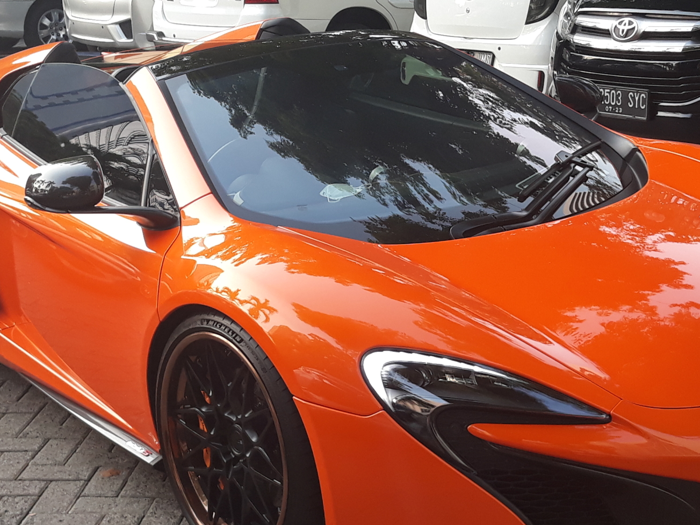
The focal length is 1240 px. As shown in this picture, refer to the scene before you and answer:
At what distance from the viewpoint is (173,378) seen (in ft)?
11.5

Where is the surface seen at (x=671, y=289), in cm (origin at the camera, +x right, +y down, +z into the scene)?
(83, 7, 318)

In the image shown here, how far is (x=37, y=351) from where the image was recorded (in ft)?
14.0

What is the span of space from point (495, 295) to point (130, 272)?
114cm

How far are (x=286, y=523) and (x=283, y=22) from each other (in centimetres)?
240

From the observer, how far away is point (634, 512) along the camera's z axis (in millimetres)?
2769

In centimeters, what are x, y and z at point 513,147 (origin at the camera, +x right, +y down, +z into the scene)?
(53, -37, 399)

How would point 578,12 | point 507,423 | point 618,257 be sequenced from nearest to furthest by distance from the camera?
point 507,423
point 618,257
point 578,12

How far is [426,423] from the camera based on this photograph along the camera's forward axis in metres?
2.81

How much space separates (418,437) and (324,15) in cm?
811

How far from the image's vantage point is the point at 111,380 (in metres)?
3.87

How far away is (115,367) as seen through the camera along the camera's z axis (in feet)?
12.5

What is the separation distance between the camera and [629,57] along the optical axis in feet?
23.8

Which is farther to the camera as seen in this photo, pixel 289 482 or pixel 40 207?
pixel 40 207

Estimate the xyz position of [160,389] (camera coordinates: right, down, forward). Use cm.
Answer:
(-55, 37, 358)

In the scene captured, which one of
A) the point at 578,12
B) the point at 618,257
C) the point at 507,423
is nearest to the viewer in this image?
the point at 507,423

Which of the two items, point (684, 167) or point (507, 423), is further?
point (684, 167)

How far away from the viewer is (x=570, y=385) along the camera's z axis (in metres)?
2.82

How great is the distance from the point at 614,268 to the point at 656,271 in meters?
0.11

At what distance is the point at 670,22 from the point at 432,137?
12.0 feet

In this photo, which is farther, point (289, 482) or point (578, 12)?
point (578, 12)

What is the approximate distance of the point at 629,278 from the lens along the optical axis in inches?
127

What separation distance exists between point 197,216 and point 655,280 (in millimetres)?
1283
